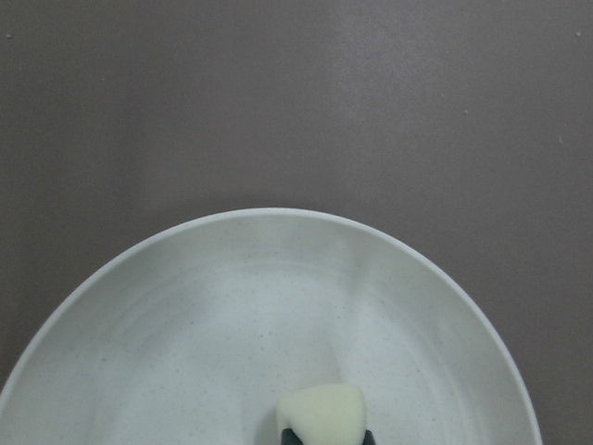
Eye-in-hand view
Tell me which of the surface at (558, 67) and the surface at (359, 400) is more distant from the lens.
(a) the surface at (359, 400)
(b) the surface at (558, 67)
b
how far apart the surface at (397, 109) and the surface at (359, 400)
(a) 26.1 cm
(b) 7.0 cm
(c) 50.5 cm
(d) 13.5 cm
d
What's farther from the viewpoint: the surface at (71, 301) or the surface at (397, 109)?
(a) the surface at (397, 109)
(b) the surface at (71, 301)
a
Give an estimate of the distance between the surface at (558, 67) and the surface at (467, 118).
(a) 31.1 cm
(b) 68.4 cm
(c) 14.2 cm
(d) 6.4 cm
d
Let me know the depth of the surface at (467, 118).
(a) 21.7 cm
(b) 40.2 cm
a
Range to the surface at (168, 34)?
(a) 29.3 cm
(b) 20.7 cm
b
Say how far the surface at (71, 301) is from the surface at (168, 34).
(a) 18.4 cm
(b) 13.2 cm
b
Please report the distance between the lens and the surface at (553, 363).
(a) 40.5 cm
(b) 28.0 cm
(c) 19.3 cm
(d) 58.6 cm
c
